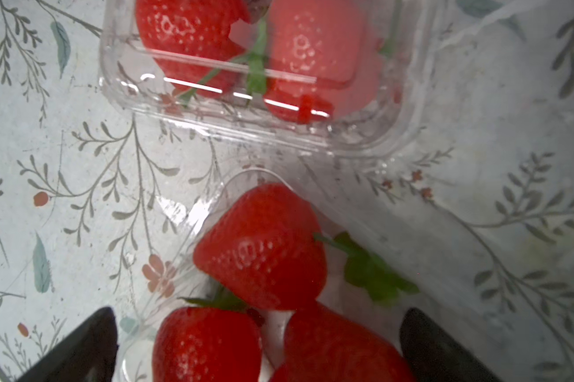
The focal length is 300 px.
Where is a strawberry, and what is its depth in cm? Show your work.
Location: (205, 358)
Opposite edges: (152, 367), (260, 367)
Apparent size = 260 - 152 = 108 px
Actual size ≈ 3.6 cm
Depth = focal length * actual size / apparent size = 300 * 3.6 / 108 = 10.0 cm
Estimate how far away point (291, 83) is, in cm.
8.3
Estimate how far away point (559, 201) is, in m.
0.096
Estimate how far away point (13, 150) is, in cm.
16.2
